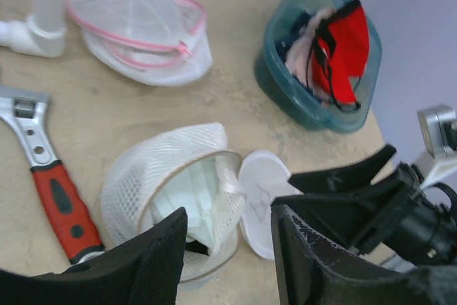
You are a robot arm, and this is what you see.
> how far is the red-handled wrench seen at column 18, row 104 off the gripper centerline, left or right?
left by 23.5 centimetres
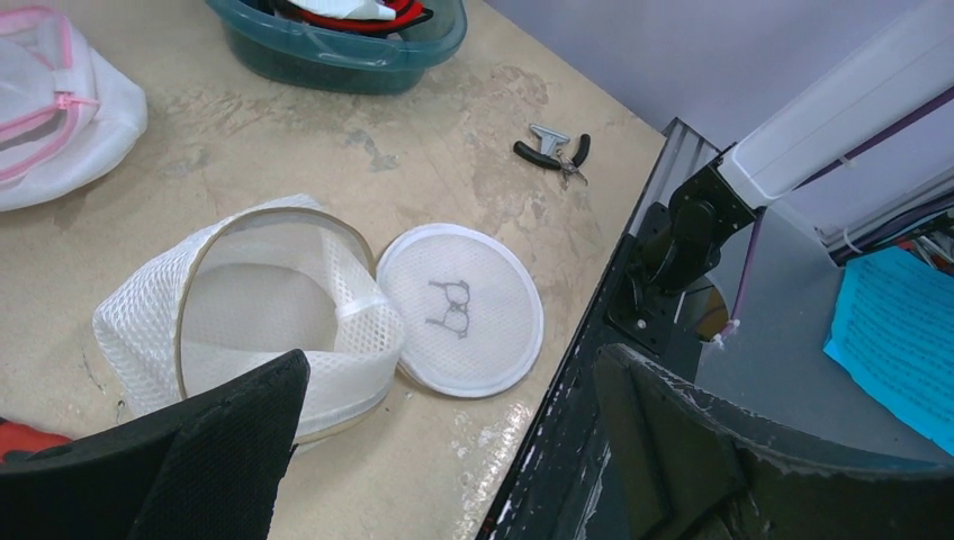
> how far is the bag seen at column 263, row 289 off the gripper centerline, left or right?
left by 15.9 centimetres
